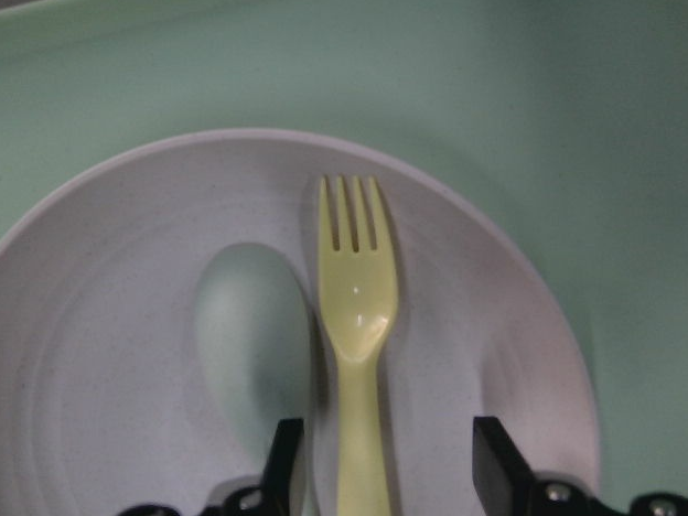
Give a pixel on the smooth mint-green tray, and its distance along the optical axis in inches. (546, 116), 6 in
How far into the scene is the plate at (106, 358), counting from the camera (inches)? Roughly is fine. 7 in
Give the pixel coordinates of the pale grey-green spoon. (254, 325)
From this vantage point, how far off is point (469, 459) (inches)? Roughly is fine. 7 in
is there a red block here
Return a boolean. false
